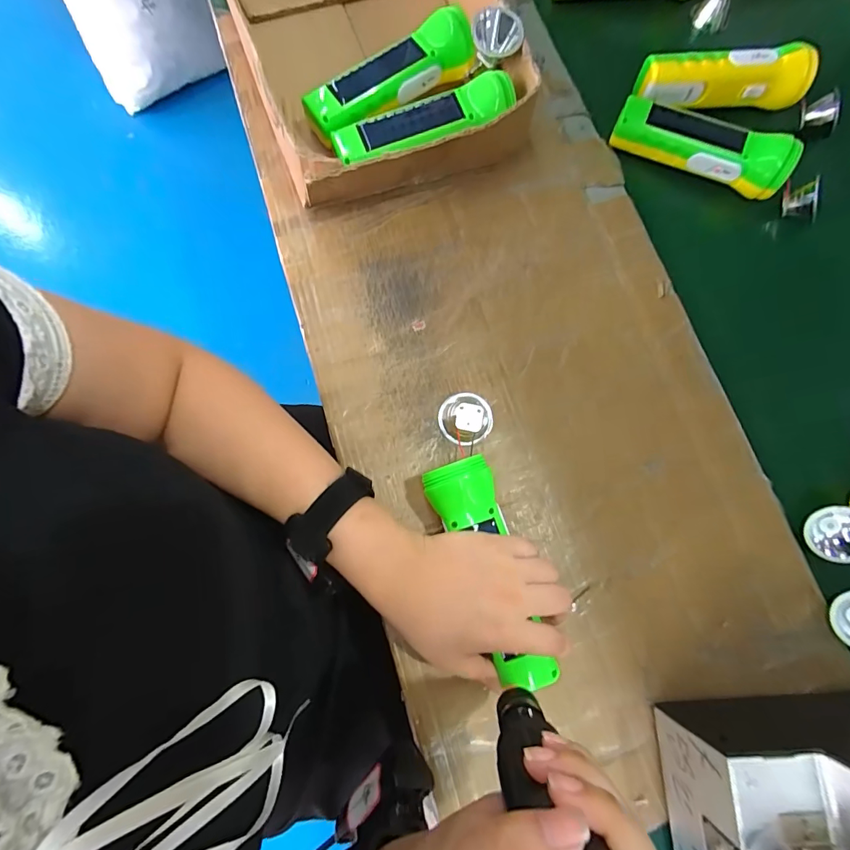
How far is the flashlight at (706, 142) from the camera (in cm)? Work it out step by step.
Edges: (613, 128), (793, 172)
True size ≈ 18.1 cm
Size in pixels = √((793 − 613)² + (172 − 128)²) = 185 px
Focal length ≈ 430 px
Distance from the camera = focal length × true size ÷ size in pixels = 430 × 18.1 ÷ 185 = 42.1 cm
